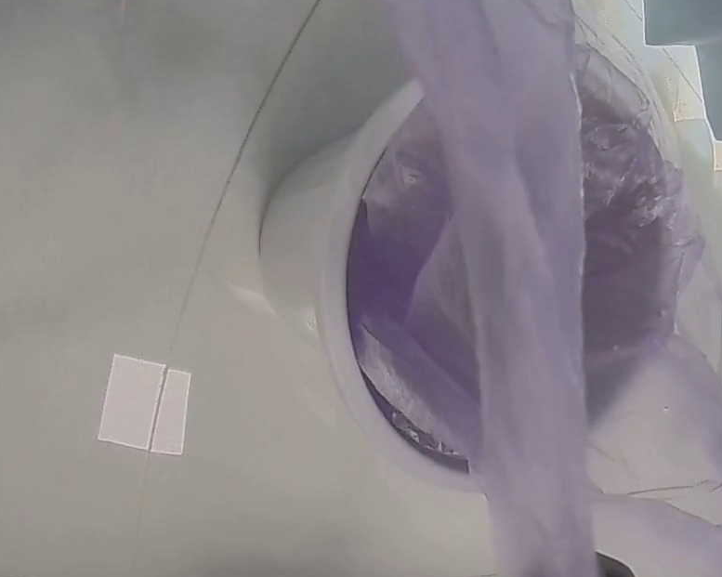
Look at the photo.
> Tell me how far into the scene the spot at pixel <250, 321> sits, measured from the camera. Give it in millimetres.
420
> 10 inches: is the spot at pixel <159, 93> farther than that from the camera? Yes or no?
Yes.
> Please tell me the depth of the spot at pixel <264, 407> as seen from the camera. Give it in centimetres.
43.0
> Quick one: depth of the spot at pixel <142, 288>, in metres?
0.386
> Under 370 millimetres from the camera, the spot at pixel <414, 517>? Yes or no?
No.
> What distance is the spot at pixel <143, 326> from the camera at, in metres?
0.389
